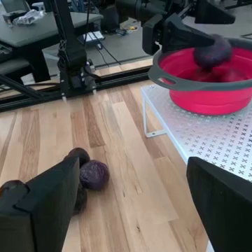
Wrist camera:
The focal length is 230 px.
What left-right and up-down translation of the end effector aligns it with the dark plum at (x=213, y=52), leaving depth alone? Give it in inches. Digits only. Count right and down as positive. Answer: [6, -2]
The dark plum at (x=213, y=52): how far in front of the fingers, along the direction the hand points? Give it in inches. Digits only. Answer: 11
